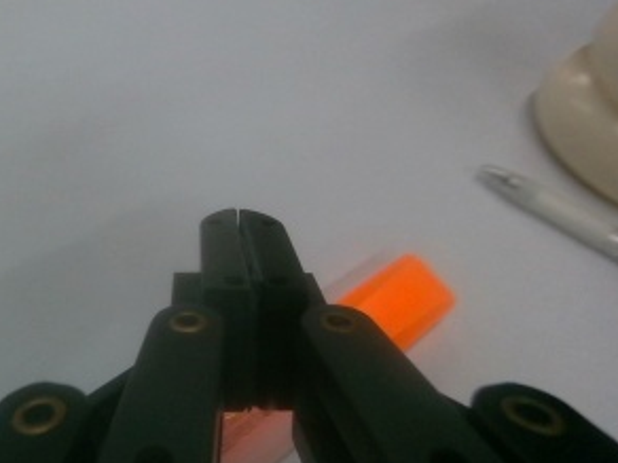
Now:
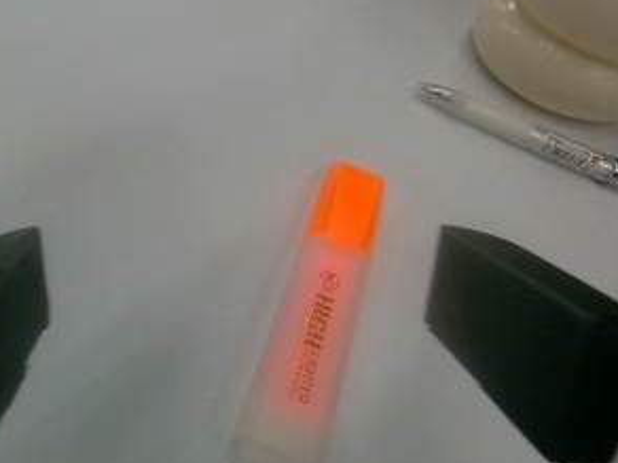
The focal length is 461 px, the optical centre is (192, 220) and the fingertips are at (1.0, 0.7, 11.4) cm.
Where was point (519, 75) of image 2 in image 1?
[597, 165]
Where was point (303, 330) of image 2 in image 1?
out of view
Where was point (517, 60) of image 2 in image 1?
[597, 149]
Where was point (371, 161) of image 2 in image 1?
[431, 259]
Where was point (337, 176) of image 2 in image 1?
[388, 275]
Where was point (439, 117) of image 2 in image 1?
[503, 204]
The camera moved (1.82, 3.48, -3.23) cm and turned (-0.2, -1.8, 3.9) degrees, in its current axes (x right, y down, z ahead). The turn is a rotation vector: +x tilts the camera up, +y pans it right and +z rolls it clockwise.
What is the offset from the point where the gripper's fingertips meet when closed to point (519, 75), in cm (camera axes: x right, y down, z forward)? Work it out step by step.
Match in image 1: (597, 165)
Lens distortion: small
Corrected for the turn = (597, 165) rotated by (0.2, 1.8, -3.9) degrees = (619, 133)
Shift in x = 619 − 519 = 100 px
Pixels from centre = 619 − 192 = 427 px
Depth = (focal length × move right − pixels from centre × move ahead) / shift = (461 × 1.82 − 427 × (-3.23)) / 100 = (839.02 − (-1379.21)) / 100 = 2218.23 / 100 = 22.2 cm
Right of the camera ≈ 15.9 cm
Down from the camera ≈ -7.1 cm
Offset = (right, down, depth) − fingertips = (15.9, -7.1, 22.2) − (1.0, 0.7, 11.4) = (14.9, -7.8, 10.8) cm
Between the fingers? no
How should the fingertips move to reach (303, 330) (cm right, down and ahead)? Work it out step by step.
Match in image 1: out of view, so can't triangulate
Estimated depth ≈ 15.4 cm
Right of the camera = (x − centre x) × depth / focal length = (303 − 192) × 15.4 / 461 = 3.7 cm
Down from the camera = (y − centre y) × depth / focal length = (330 − 220) × 15.4 / 461 = 3.7 cm
Offset = (right, down, depth) − fingertips = (3.7, 3.7, 15.4) − (1.0, 0.7, 11.4) = (2.7, 3.0, 4.0) cm
Between the fingers? no
